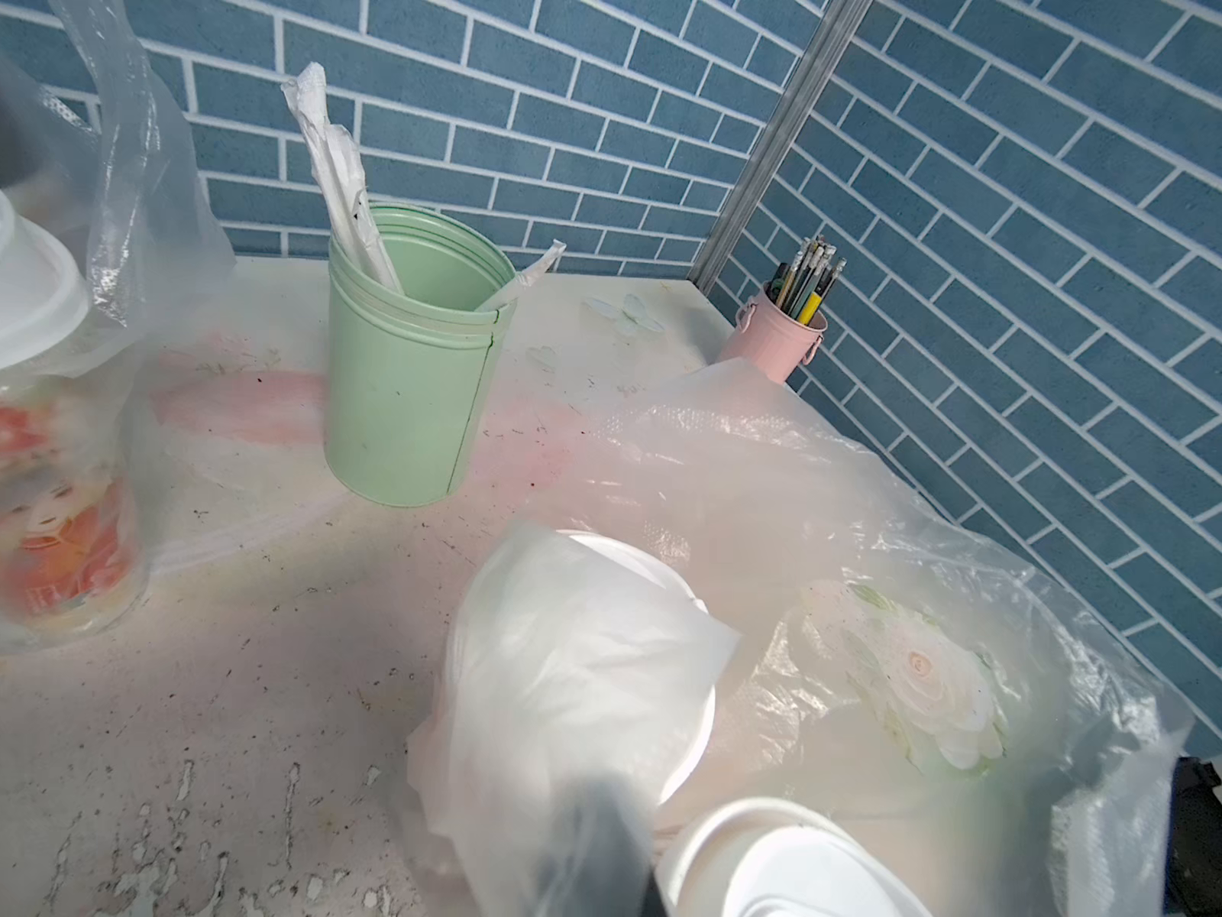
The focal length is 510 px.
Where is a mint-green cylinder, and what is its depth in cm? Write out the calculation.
Position in the image: (415, 348)
Opposite edges: (329, 354), (497, 358)
Size in pixels = √((497 - 329)² + (358 - 354)²) = 168 px
True size ≈ 10.0 cm
Distance = focal length · true size / size in pixels = 510 · 10.0 / 168 = 30.4 cm
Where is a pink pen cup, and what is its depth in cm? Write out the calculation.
Position in the image: (771, 338)
Opposite edges: (735, 324), (814, 354)
Size in pixels = √((814 - 735)² + (354 - 324)²) = 85 px
True size ≈ 10.4 cm
Distance = focal length · true size / size in pixels = 510 · 10.4 / 85 = 62.4 cm
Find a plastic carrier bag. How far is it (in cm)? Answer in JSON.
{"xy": [12, 562], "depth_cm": 20.0}
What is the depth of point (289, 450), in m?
0.366
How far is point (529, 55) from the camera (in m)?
0.517
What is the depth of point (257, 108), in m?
0.432
